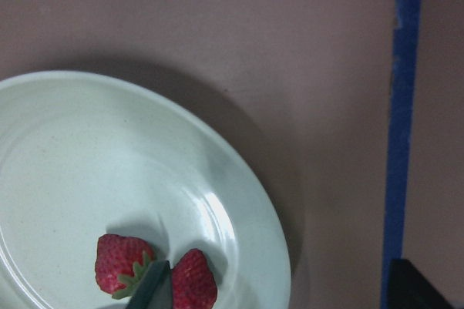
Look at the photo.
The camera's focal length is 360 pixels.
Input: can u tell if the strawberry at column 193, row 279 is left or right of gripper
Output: I'm going with left.
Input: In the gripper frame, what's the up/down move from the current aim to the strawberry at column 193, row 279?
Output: Shift 1.6 centimeters down to line up.
